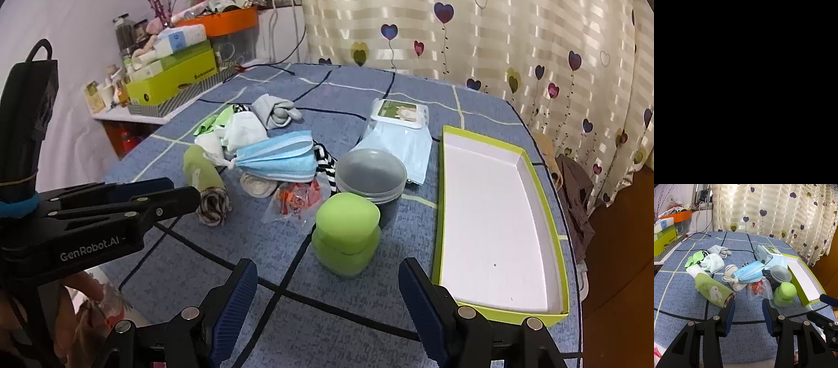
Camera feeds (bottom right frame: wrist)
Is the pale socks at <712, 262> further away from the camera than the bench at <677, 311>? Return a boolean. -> true
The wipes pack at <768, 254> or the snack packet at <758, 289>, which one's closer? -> The snack packet is in front.
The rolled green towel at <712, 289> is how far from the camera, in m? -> Approximately 0.183 metres.
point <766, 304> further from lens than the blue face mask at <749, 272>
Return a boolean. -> false
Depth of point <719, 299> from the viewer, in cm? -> Roughly 17.6 centimetres from the viewpoint.
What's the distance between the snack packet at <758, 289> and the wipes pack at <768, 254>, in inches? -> Estimated: 5.6 inches.
